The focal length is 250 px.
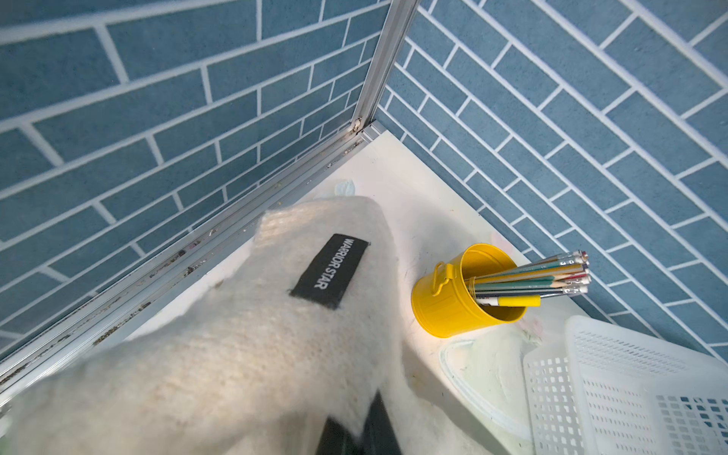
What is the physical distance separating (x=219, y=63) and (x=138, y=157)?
0.11 metres

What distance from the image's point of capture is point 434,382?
0.35 metres

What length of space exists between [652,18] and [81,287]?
0.68m

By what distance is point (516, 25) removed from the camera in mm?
345

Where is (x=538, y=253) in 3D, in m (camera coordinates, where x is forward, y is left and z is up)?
(0.499, -0.357, -0.023)

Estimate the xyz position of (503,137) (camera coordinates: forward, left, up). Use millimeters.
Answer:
(427, -246, 164)

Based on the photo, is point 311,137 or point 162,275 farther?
point 311,137

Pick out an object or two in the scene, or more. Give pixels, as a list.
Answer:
- scarf (236, 355)
- black label (330, 271)

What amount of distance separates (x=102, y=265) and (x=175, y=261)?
68mm

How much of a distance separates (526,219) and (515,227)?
0.083 feet

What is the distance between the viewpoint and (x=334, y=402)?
3.11 inches

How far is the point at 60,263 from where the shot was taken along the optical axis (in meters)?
0.25

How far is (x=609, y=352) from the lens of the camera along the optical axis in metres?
0.39

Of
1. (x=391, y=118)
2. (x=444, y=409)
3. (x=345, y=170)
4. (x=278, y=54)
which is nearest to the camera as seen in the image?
(x=278, y=54)

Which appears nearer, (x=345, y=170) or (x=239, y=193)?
(x=239, y=193)

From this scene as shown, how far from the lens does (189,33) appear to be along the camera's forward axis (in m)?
0.20

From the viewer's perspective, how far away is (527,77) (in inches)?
14.39

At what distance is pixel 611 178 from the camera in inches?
14.56
